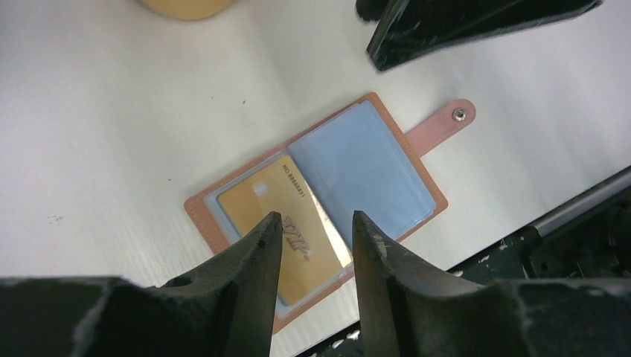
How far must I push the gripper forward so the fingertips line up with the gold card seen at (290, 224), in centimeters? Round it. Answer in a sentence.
In the gripper's forward direction, the gap from the tips to the gold card seen at (290, 224) measures 3 cm.
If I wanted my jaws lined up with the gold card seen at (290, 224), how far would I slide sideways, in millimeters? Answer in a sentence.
Laterally, the gold card seen at (290, 224) lies away from the gripper tips by 18 mm to the left.
